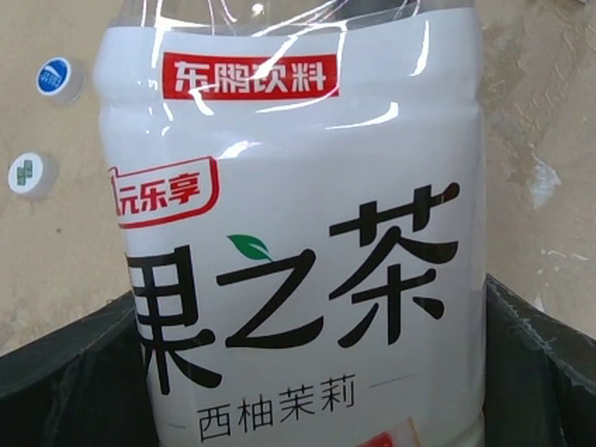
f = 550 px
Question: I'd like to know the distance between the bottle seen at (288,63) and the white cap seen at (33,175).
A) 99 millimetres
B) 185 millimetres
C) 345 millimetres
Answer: C

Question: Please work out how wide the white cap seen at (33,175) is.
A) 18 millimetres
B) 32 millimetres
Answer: B

